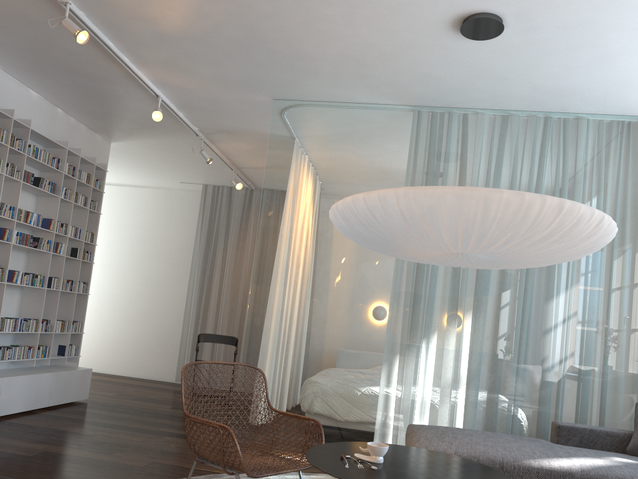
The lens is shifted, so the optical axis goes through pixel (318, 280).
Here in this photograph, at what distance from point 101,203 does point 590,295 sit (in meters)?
4.65

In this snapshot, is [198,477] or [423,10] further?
[198,477]

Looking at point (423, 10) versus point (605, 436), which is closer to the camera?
point (423, 10)

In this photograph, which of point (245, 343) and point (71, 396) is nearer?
point (245, 343)

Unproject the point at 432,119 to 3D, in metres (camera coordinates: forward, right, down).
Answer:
(4.25, 0.88, -1.25)

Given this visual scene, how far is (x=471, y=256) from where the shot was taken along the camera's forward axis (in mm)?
3050

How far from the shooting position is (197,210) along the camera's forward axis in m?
7.98

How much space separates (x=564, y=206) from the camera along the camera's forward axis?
7.53ft

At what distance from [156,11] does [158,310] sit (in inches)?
204

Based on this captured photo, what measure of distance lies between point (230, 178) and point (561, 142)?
13.9 ft

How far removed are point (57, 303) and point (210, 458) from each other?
2971mm

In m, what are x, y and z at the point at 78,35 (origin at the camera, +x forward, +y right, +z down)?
(3.23, -1.41, -1.44)

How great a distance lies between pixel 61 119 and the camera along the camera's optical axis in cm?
531

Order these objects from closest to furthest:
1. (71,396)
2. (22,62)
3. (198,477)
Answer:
(198,477) → (22,62) → (71,396)

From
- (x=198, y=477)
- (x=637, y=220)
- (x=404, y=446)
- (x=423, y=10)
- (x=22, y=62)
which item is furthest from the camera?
(x=22, y=62)

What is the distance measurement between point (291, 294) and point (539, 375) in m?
1.91

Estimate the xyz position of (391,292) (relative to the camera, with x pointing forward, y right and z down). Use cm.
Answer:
(416, 55, 9)

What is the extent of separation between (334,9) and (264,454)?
8.65ft

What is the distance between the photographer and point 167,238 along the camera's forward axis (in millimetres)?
8000

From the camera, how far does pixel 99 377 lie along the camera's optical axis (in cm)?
751

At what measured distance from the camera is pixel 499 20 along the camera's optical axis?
3.00 m

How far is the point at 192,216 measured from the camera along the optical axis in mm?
7974

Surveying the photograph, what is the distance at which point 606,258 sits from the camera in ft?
13.0
